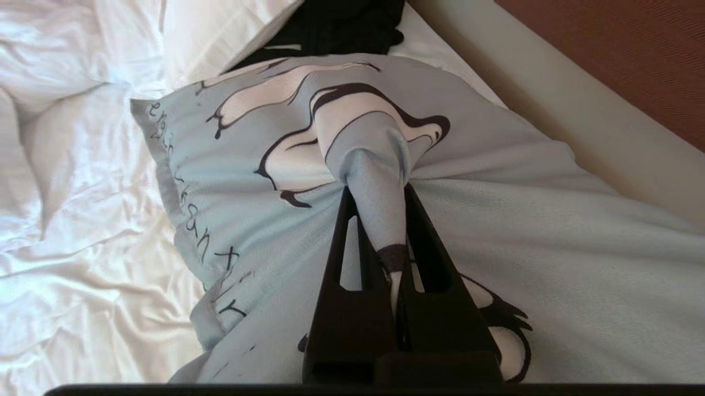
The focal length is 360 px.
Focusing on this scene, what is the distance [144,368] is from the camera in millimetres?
576

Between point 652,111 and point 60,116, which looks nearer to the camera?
point 652,111

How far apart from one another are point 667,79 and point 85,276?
0.955 metres

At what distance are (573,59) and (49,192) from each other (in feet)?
3.449

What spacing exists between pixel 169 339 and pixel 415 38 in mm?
757

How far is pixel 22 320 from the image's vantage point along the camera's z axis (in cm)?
66.7

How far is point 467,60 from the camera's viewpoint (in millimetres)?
787

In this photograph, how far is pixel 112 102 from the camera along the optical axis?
874 mm

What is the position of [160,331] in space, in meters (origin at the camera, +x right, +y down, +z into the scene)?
(-0.324, 0.227, 0.597)

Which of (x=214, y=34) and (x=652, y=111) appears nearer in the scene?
(x=652, y=111)

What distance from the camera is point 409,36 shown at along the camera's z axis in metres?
0.782

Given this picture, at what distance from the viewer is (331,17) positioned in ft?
2.423

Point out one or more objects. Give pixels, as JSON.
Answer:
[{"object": "penguin pillow", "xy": [496, 220]}]

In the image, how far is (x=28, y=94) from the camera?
86.0 cm

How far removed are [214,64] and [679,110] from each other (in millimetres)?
726

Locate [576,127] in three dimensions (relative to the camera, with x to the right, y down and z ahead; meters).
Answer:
(0.386, -0.120, 0.604)

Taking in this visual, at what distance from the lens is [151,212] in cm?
70.8

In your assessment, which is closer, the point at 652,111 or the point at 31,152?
the point at 652,111
